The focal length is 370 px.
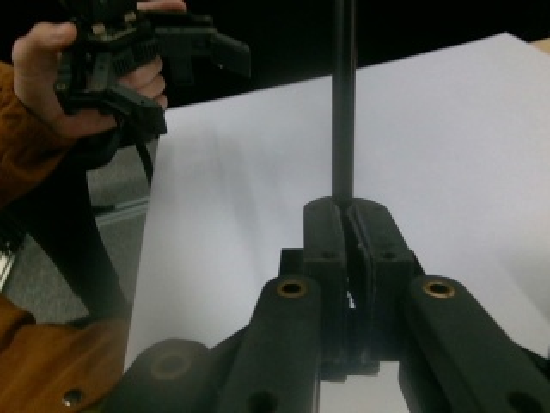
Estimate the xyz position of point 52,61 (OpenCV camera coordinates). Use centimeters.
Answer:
(-17.1, -11.3, 30.3)

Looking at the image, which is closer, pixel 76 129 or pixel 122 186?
pixel 76 129

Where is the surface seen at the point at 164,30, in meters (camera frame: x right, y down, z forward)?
(-0.087, -0.139, 0.302)

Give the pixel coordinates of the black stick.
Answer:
(341,104)

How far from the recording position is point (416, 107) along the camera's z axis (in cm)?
41.6

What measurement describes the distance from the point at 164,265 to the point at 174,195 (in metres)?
0.090

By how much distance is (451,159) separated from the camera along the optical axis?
344 millimetres

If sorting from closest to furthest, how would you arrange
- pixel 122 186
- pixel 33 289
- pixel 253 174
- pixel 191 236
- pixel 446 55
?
pixel 191 236, pixel 253 174, pixel 446 55, pixel 33 289, pixel 122 186

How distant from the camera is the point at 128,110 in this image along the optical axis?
24.7 centimetres

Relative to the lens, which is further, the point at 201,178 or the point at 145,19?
the point at 201,178

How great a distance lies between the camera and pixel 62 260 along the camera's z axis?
1.662ft

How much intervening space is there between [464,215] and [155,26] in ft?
0.965

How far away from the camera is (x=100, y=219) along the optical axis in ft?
4.875

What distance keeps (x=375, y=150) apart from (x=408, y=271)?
323 mm

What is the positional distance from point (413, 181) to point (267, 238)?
143 mm

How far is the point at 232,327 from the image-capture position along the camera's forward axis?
270 mm

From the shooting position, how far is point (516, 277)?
0.246 meters

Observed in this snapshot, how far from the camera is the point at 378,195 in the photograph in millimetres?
330
